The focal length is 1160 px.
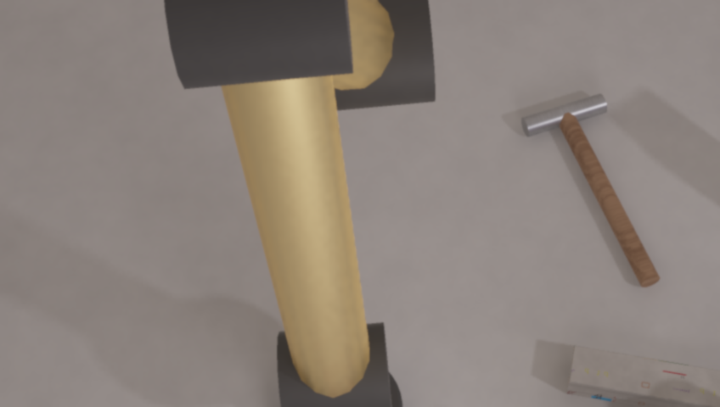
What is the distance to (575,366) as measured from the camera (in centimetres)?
131.9

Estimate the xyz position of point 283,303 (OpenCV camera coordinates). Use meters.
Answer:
(-0.070, 0.091, 1.054)

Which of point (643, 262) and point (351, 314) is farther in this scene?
point (643, 262)

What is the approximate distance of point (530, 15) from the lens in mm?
1632

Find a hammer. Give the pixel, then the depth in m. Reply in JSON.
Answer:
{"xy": [595, 175], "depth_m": 1.462}

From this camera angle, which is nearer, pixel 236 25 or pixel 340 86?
pixel 236 25

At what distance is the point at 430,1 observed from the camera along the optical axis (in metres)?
1.66

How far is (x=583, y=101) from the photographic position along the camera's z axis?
1.52m

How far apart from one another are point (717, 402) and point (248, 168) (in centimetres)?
67.4

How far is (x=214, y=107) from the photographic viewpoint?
158.7cm

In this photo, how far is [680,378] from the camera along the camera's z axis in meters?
1.30

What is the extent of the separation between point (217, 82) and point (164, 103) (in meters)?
0.85

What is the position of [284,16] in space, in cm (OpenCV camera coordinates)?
(-4.8, -11.7, 72.7)

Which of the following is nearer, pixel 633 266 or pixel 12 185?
pixel 633 266

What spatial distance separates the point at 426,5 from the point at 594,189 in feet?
1.96

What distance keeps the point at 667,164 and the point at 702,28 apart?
232 mm

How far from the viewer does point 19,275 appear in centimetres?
147.1

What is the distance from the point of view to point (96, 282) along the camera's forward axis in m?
1.46
